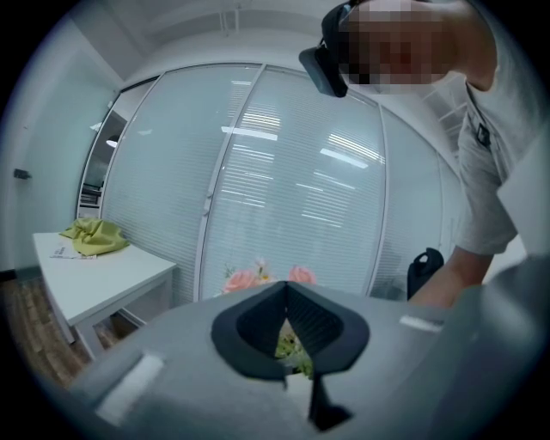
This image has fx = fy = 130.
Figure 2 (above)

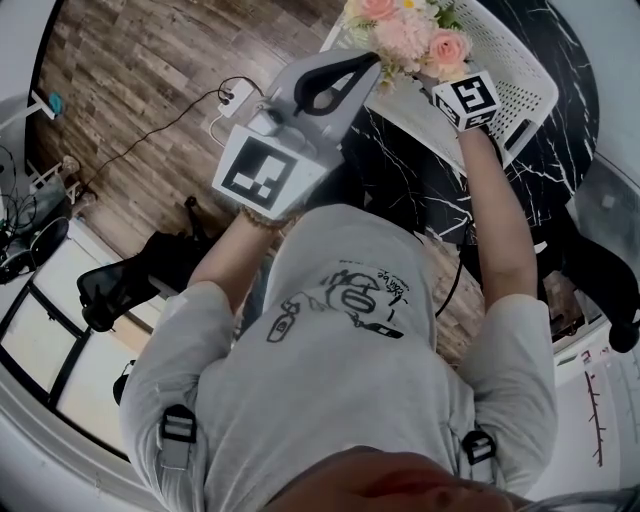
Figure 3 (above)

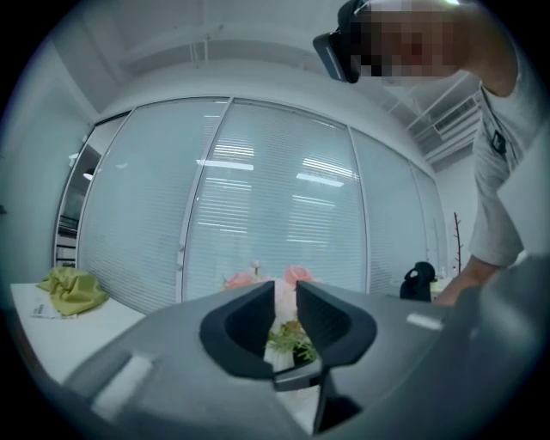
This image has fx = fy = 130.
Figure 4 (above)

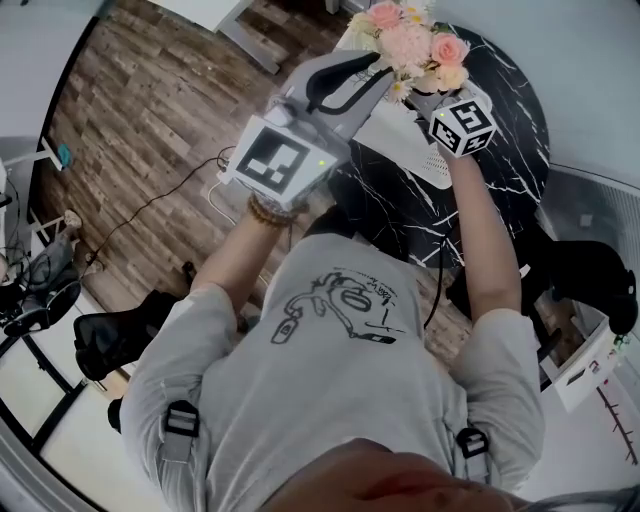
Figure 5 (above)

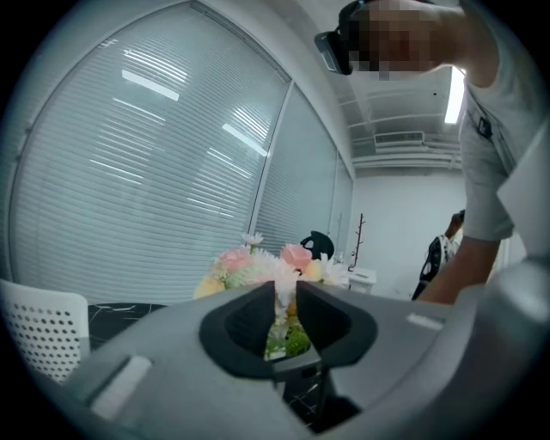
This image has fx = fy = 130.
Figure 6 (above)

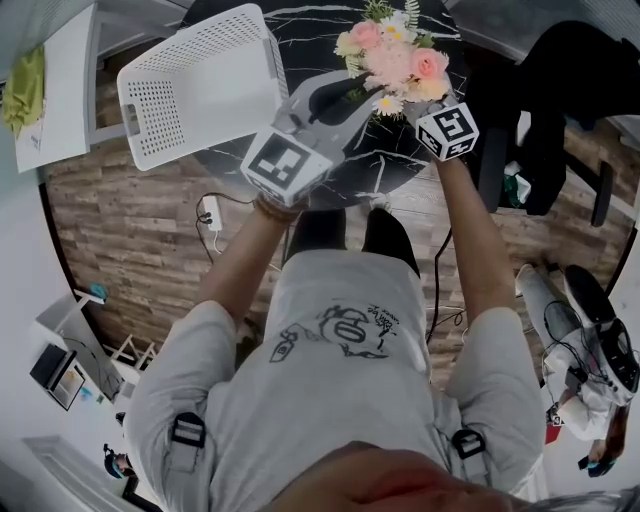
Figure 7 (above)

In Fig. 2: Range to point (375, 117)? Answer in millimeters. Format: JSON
{"estimate_mm": 814}
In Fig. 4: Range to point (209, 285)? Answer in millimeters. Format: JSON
{"estimate_mm": 581}
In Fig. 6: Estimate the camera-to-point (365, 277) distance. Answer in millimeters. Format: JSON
{"estimate_mm": 1255}
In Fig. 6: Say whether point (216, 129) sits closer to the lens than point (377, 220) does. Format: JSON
{"estimate": true}
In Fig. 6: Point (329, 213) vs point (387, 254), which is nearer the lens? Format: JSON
{"estimate": "point (329, 213)"}
